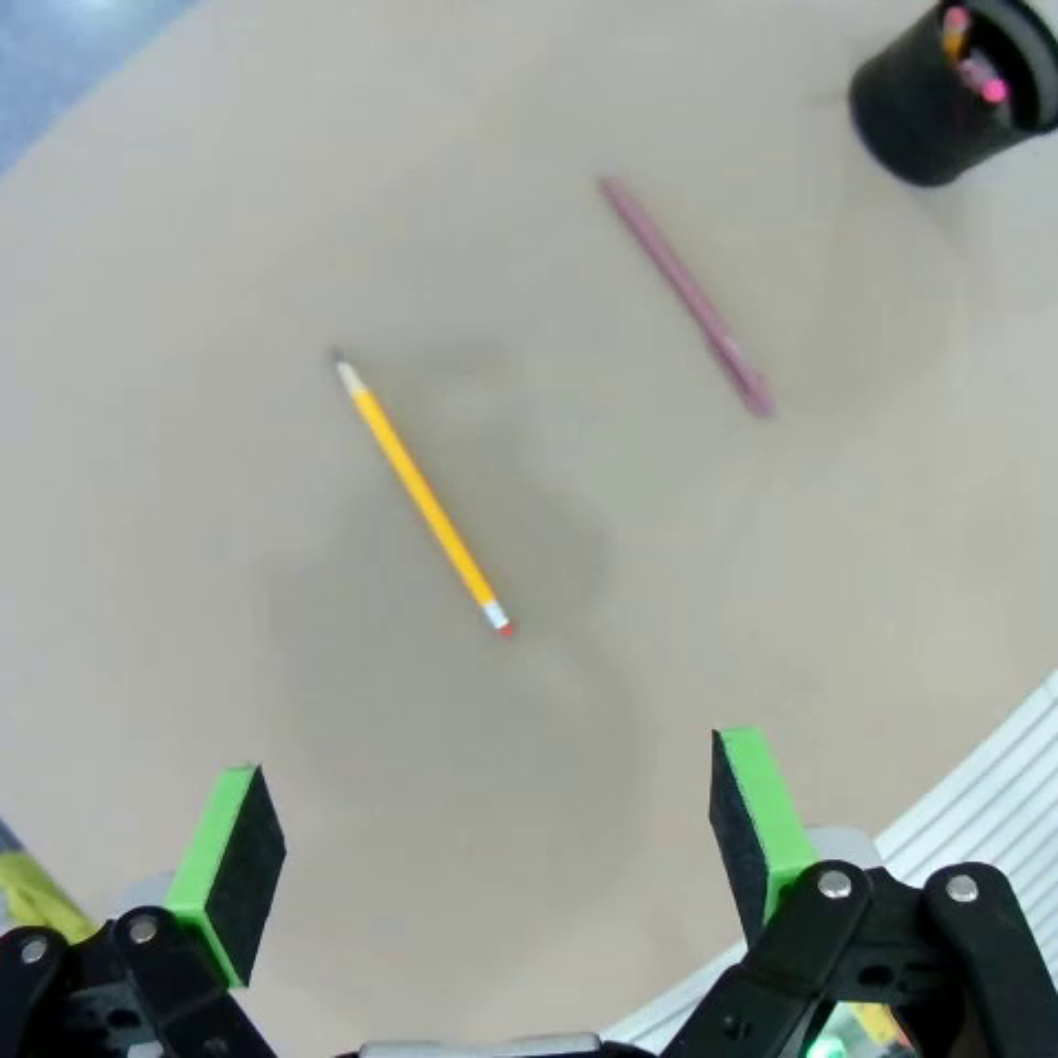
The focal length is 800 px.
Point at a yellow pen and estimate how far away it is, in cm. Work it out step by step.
Location: (422, 497)
Endpoints: (336, 354), (508, 636)
Size in the image = sqrt((508 - 336)^2 + (636 - 354)^2) = 330 px
Real size ≈ 16.0 cm
Distance = focal length * real size / size in the image = 800 * 16.0 / 330 = 38.8 cm
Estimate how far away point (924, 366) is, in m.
0.372
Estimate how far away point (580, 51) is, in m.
0.350
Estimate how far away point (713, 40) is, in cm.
34.8
